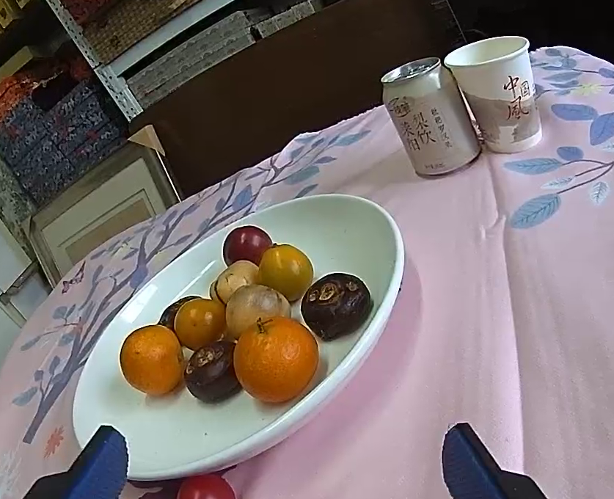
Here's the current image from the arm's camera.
I want the one farther from the camera, the can seen at (426, 123) or the surface at (553, 307).

The can seen at (426, 123)

Find the distance between the white plate seen at (166, 455) and the camera.

About 23.6cm

What's the depth of the surface at (531, 125) in this frame?

About 32.7cm

What is the depth value of the surface at (157, 354)?

About 27.2cm

I'm wondering how far the white plate seen at (166, 455) is from the can seen at (426, 123).

About 30.4cm

Which is nearer to the camera, would you say: the surface at (345, 111) or the surface at (98, 278)?

The surface at (98, 278)

